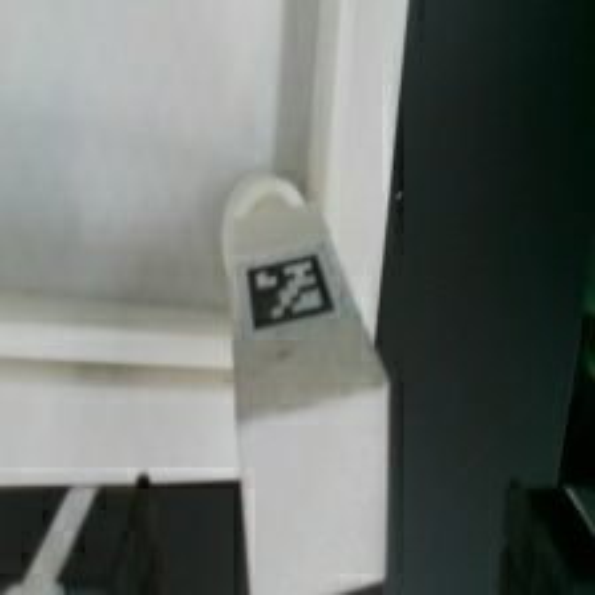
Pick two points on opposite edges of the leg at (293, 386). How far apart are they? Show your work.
Actual size: about 3.1 cm
Endpoints: (236, 391), (387, 380)
Apparent size = sqrt((387 - 236)^2 + (391 - 380)^2) = 151 px
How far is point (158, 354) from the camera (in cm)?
14.6
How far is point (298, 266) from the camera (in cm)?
11.5
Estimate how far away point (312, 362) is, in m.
0.090
